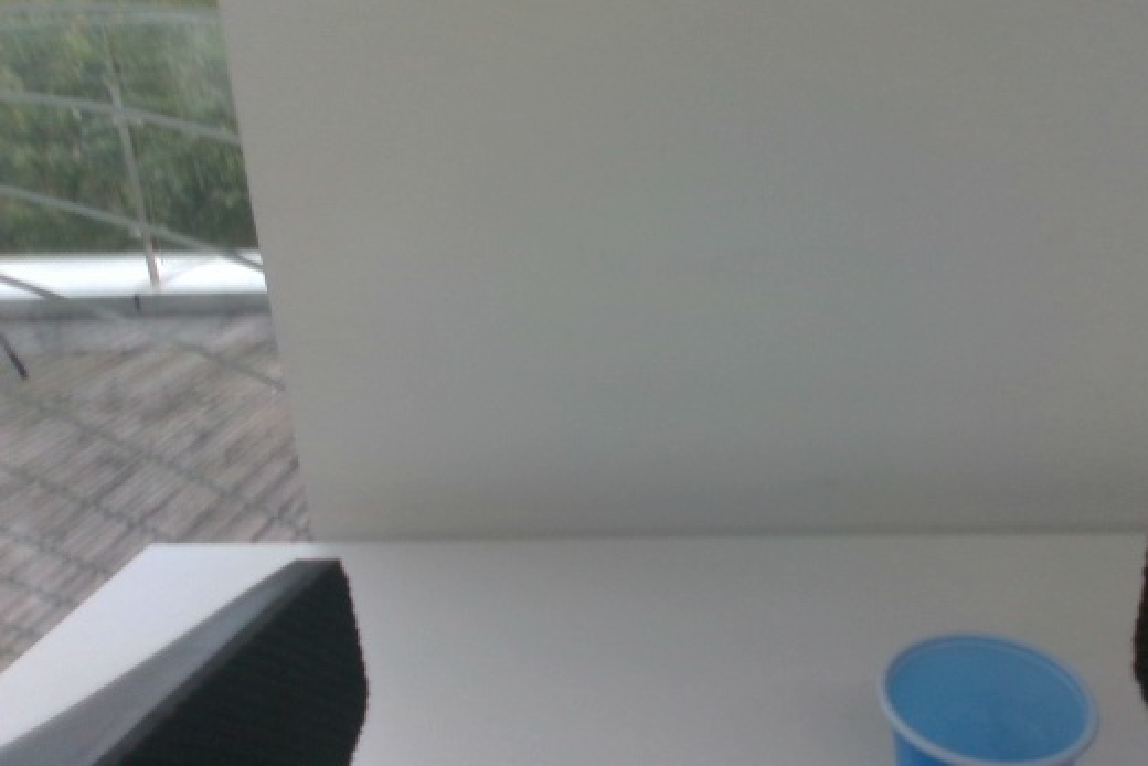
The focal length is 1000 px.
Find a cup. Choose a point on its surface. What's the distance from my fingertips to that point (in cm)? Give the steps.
Where the fingertips would meet: at (748, 613), depth ≈ 11.9 cm
Cup: at (987, 703), depth ≈ 38.3 cm
Ahead = object depth - fingertip depth = 38.3 - 11.9 = 26.4 cm
Right of the fingertips ≈ 9.9 cm
Down from the fingertips ≈ 9.7 cm
Straight-line distance = √(ahead² + right² + down²) = √(26.4² + 9.9² + 9.7²) = 29.8 cm
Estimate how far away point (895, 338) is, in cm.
61.3
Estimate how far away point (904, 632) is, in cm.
50.9
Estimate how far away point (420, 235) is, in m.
0.594
